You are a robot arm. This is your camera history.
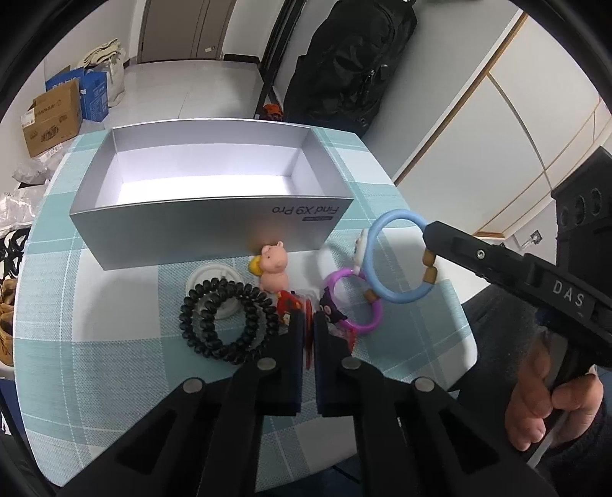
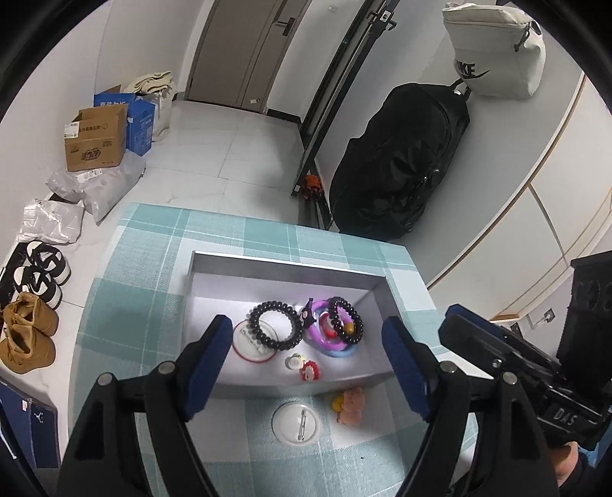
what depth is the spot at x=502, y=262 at The spot at x=502, y=262 is at a depth of 0.485 metres.
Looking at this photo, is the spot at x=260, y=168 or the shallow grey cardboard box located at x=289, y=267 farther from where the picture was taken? Given the spot at x=260, y=168 and the shallow grey cardboard box located at x=289, y=267, the farther one from the lens is the spot at x=260, y=168.
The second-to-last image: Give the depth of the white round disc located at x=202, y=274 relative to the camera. The white round disc located at x=202, y=274 appears at a camera distance of 0.154 metres.
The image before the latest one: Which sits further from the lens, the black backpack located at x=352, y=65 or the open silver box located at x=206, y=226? In terms of distance to the camera, between the open silver box located at x=206, y=226 and the black backpack located at x=352, y=65 the larger belongs to the black backpack.
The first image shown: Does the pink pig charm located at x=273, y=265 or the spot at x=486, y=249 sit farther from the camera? From the camera's viewpoint, the farther of the pink pig charm located at x=273, y=265 and the spot at x=486, y=249 is the pink pig charm located at x=273, y=265.
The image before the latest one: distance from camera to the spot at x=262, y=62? The spot at x=262, y=62 is at a depth of 1.553 metres.
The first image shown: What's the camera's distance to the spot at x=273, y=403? The estimated depth of the spot at x=273, y=403 from the camera is 0.065 metres.
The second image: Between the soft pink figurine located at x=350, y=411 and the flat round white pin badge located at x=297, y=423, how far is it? The straight-line distance between the flat round white pin badge located at x=297, y=423 and the soft pink figurine located at x=350, y=411 is 0.046 metres.
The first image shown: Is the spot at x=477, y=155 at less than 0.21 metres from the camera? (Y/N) N
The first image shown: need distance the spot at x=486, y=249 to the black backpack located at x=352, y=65 Measured point to point, the spot at x=486, y=249 and the black backpack located at x=352, y=65 are 0.450 metres apart.
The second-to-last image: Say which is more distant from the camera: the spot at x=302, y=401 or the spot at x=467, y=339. Of the spot at x=302, y=401 and the spot at x=467, y=339, the one with the larger depth is the spot at x=467, y=339.
